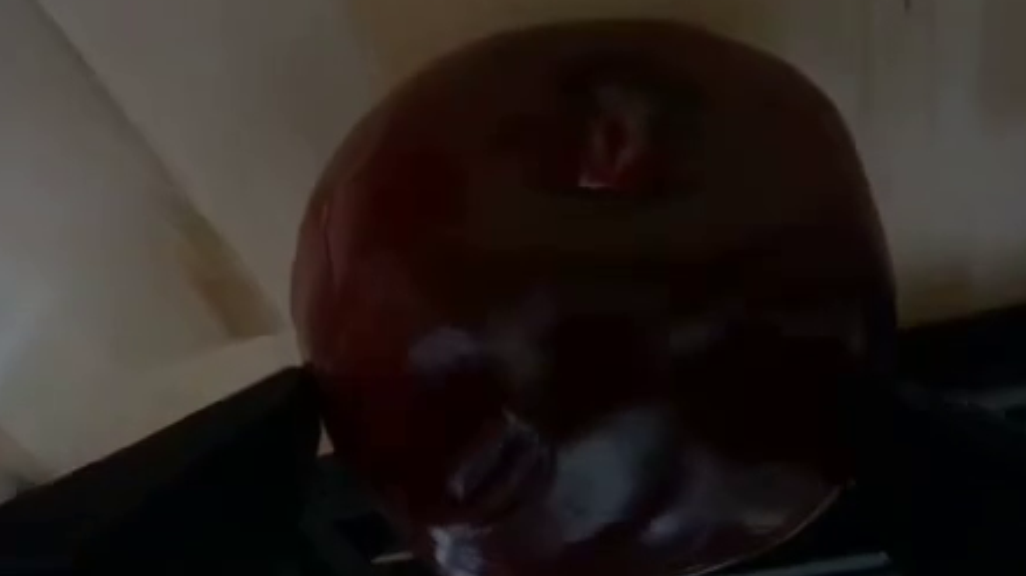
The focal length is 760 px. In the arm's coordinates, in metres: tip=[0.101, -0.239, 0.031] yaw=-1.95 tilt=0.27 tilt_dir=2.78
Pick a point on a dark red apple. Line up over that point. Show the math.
Dark red apple: pixel (591, 271)
Spot straight below the gripper: (595, 408)
Gap right in the picture ≈ -0.003 m
Gap up in the picture ≈ 0.028 m
Picture right, in the arm's axes = (cos(yaw), sin(yaw)) = (cos(-1.95), sin(-1.95)) = (-0.370, -0.929)
Picture up, in the arm's axes = (-sin(yaw), cos(yaw)) = (0.929, -0.370)
Move = gap right * picture right + gap up * picture up = -0.003 * (-0.370, -0.929) + 0.028 * (0.929, -0.370) = (0.027, -0.008) m
Target = tip + move = (0.101, -0.239) + (0.027, -0.008) = (0.128, -0.247) m
Distance to move = sqrt(0.027^2 + (-0.008)^2) = 0.028 m
Lined up before the move (within 0.02 m)? 0.028 >= 0.02, so no
